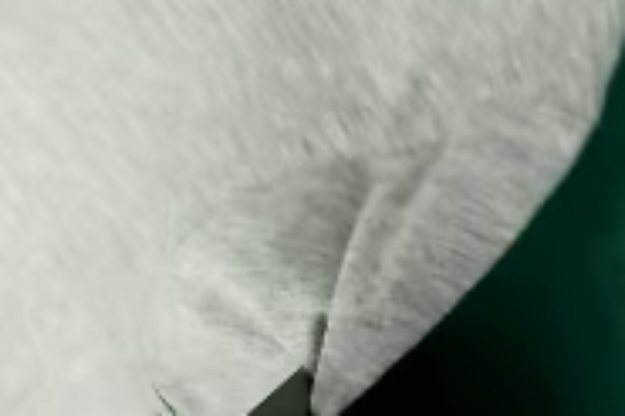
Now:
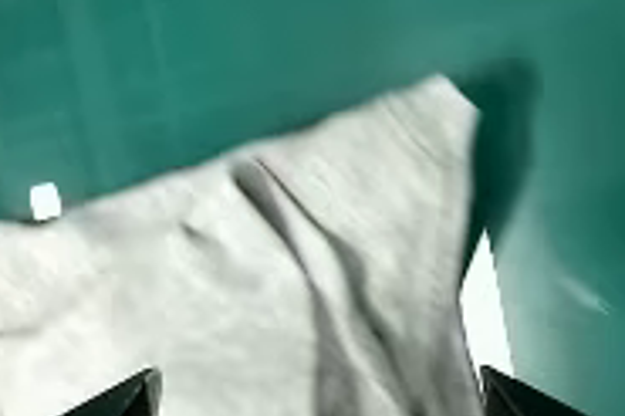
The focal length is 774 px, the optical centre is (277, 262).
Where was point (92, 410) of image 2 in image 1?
on the gripper
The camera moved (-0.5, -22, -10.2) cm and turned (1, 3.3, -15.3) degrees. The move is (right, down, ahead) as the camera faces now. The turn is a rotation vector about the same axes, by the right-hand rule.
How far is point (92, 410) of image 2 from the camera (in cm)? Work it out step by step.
In image 1: it moves with the camera, so can't triangulate
Depth: about 16.7 cm
